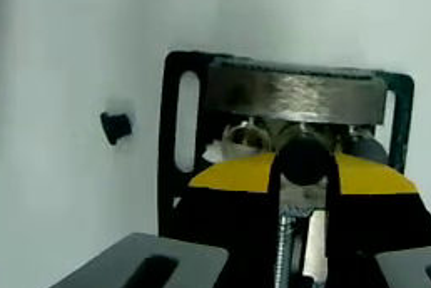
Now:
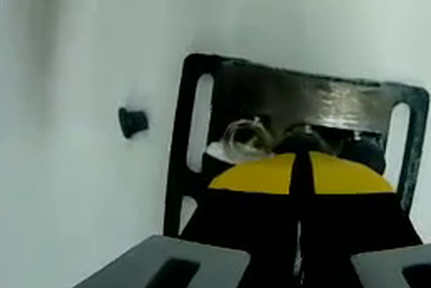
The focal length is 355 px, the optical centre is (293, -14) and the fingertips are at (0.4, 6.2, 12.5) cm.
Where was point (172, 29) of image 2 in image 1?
[145, 24]
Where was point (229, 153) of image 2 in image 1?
[226, 154]
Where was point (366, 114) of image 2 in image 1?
[360, 108]
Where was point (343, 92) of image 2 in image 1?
[336, 87]
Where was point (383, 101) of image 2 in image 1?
[376, 94]
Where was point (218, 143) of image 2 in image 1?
[213, 145]
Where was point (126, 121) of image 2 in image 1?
[109, 126]
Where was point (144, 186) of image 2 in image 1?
[135, 191]
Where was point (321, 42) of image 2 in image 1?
[302, 33]
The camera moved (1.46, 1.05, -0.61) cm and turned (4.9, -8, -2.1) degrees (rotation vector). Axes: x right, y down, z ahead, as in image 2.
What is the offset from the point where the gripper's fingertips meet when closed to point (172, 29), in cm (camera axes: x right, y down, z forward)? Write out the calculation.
In image 1: (145, 24)
Lens distortion: too large to triangulate
Depth by eye ≈ 19.6 cm
Right of the camera ≈ -7.0 cm
Down from the camera ≈ 2.5 cm
Offset = (right, down, depth) − fingertips = (-7.0, 2.5, 19.6) − (0.4, 6.2, 12.5) = (-7.4, -3.7, 7.1) cm
Between the fingers? no
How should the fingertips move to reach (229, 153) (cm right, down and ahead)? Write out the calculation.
In image 1: (226, 154)
Lens distortion: noticeable, but triangulation still works here
With the camera's turn undone = (226, 154) rotated by (-4.9, 8, 2.1) degrees = (268, 188)
Disparity in x = 268 − 229 = 39 px
Pixels from centre = 268 − 293 = -25 px
Depth = (focal length × move right − pixels from centre × move ahead) / disparity = (355 × 1.46 − (-25) × (-0.61)) / 39 = (518.3 − 15.25) / 39 = 503.05 / 39 = 12.9 cm
Right of the camera ≈ -2.6 cm
Down from the camera ≈ 6.7 cm
Offset = (right, down, depth) − fingertips = (-2.6, 6.7, 12.9) − (0.4, 6.2, 12.5) = (-3.0, 0.5, 0.4) cm
Between the fingers? maybe
